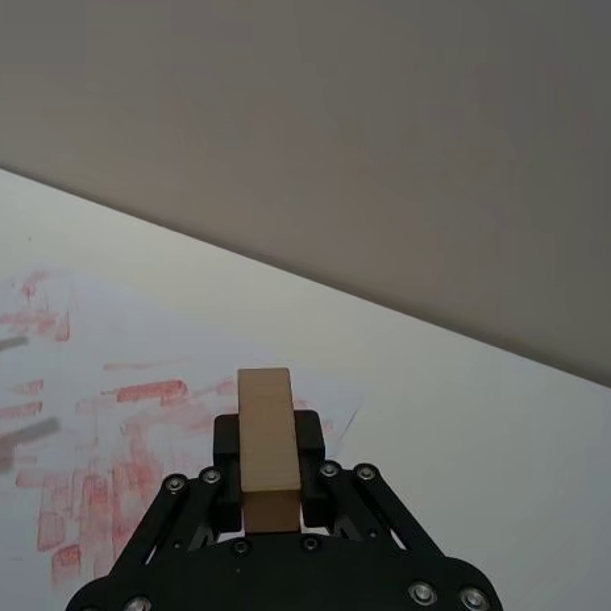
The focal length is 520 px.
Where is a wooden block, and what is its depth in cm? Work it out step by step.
Pixel: (270, 473)
Opposite edges: (239, 451), (296, 449)
Apparent span = √((296 − 239)² + (451 − 449)²) = 57 px
Actual span ≈ 1.6 cm
Depth = focal length × actual span ÷ apparent span = 520 × 1.6 ÷ 57 = 14.6 cm
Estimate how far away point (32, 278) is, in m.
0.409
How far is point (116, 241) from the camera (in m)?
0.461
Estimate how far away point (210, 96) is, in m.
0.417
